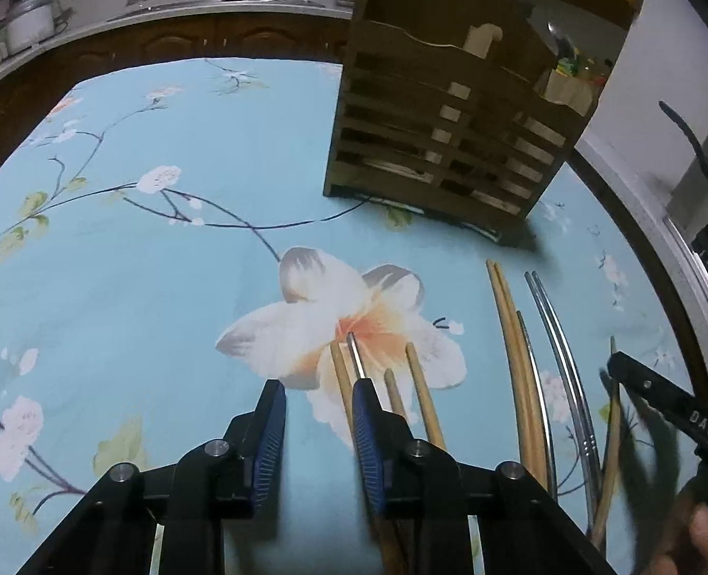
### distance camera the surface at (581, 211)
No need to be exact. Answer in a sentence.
The camera is separated from the surface at (581, 211) by 32 centimetres.

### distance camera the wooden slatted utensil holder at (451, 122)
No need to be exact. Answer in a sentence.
The camera is separated from the wooden slatted utensil holder at (451, 122) by 16 centimetres.

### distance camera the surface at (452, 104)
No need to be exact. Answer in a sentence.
The camera is separated from the surface at (452, 104) by 15 centimetres.

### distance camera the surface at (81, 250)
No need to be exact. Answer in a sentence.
The camera is separated from the surface at (81, 250) by 13 centimetres.

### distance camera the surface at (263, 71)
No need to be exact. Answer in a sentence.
The camera is separated from the surface at (263, 71) by 34 centimetres.

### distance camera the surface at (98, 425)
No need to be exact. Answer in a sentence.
The camera is separated from the surface at (98, 425) by 9 centimetres.

